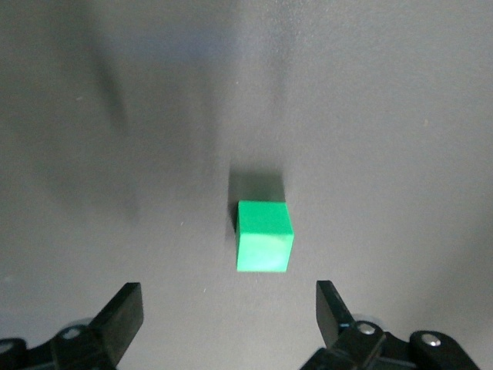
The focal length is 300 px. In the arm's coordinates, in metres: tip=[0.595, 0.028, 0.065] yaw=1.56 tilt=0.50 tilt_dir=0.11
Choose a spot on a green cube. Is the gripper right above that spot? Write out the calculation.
Green cube: pixel (263, 235)
Spot straight below the gripper: (228, 220)
Offset right in the picture: about 0.023 m
Offset up in the picture: about 0.013 m (as if seen from straight overhead; perspective puts the point's pixel below the landing spot)
Picture right, in the arm's axes = (cos(yaw), sin(yaw)) = (cos(1.56), sin(1.56)) = (0.011, 1.000)
Picture up, in the arm's axes = (-sin(yaw), cos(yaw)) = (-1.000, 0.011)
Move = offset right * picture right + offset up * picture up = 0.023 * (0.011, 1.000) + 0.013 * (-1.000, 0.011) = (-0.013, 0.023) m
Target = tip + move = (0.595, 0.028) + (-0.013, 0.023) = (0.582, 0.051) m
Distance to move = sqrt((-0.013)^2 + 0.023^2) = 0.026 m
Lined up (within 0.02 m)? 0.026 >= 0.02, so no
